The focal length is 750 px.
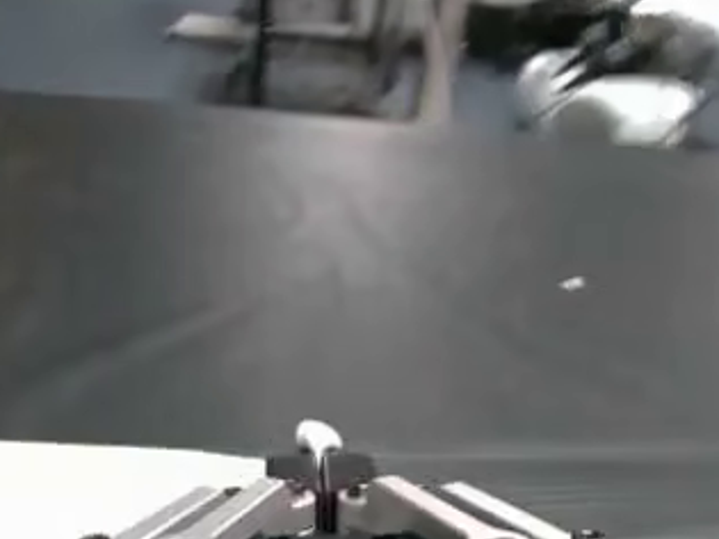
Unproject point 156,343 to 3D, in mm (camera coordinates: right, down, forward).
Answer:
(-74, 27, 267)

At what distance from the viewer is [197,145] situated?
413mm

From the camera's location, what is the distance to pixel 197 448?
0.228 meters

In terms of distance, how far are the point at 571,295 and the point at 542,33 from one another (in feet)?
11.577

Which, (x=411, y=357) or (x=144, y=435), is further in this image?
(x=411, y=357)

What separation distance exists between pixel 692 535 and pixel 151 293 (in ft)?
0.666

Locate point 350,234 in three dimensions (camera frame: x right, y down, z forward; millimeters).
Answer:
(-5, -16, 353)

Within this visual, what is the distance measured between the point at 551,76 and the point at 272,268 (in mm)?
2426

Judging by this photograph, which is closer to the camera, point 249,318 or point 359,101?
point 249,318

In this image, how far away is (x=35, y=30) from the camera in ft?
10.009

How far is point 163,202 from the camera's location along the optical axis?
35.3cm

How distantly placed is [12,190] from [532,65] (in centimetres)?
252.9

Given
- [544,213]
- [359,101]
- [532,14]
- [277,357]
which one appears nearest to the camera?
[277,357]

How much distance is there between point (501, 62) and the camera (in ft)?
11.594

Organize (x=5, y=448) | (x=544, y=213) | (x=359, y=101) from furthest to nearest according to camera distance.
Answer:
(x=359, y=101) → (x=544, y=213) → (x=5, y=448)

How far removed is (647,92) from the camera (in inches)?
99.88

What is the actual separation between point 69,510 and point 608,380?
196 millimetres

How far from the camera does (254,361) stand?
0.267 meters

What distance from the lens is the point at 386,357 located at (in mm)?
281

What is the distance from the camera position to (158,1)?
3687mm

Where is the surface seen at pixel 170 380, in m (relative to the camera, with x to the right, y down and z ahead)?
(-0.065, 0.038, 0.252)

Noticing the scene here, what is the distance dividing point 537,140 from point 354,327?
0.800 ft

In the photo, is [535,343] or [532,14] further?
[532,14]
